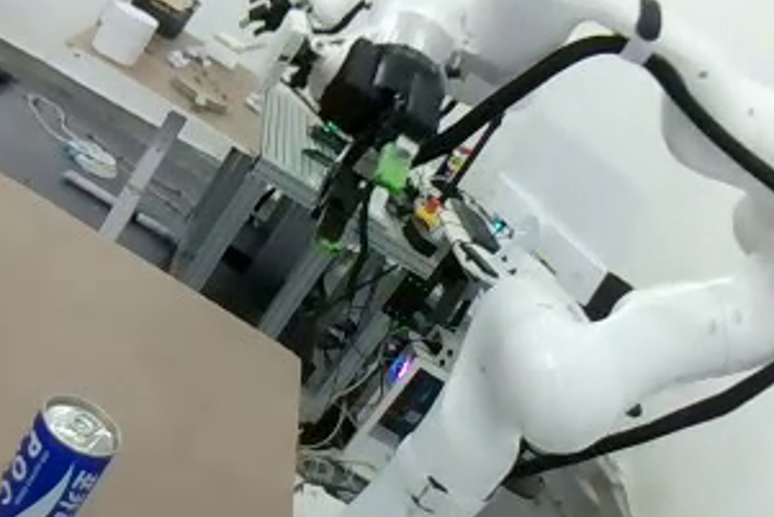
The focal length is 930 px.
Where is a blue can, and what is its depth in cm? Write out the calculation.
Location: (68, 446)
Edge pixels: (4, 474), (72, 515)
Size in pixels = √((72 - 4)² + (515 - 474)²) = 79 px
True size ≈ 4.8 cm
Depth = focal length · true size / size in pixels = 930 · 4.8 / 79 = 56.5 cm
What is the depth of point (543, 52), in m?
0.769
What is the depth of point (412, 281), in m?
2.599
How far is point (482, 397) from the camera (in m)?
0.936
